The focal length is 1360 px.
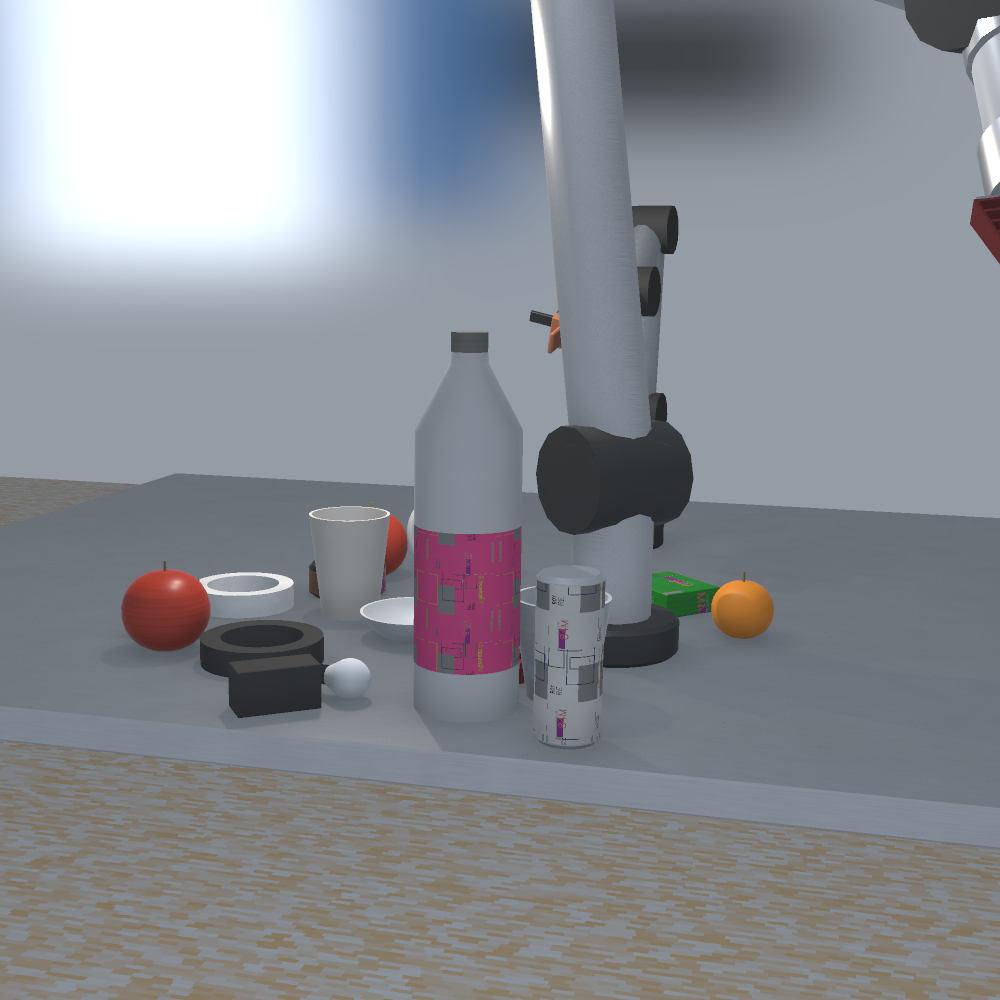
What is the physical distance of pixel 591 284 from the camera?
1239 mm

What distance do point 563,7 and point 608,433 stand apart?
1.279 feet

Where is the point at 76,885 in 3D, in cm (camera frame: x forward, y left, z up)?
(231.9, 72.4, -65.9)

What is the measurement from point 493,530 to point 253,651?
0.890 feet

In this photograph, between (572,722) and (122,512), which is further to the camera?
(122,512)

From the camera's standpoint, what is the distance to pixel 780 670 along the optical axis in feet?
4.09

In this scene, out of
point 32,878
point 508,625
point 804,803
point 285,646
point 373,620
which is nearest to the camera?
point 804,803

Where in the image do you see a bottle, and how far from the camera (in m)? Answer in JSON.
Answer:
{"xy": [467, 543], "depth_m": 1.069}

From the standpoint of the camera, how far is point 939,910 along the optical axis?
2.27 metres

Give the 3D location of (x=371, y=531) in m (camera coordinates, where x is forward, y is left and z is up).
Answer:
(1.378, 0.131, -0.032)

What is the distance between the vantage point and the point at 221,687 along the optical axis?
46.27 inches

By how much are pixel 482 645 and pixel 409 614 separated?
304mm

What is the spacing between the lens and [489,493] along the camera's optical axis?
106.5cm

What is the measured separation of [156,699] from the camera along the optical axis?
1141 millimetres

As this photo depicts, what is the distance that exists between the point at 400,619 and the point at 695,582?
330mm

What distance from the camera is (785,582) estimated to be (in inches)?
62.68

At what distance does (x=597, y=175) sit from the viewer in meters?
1.24
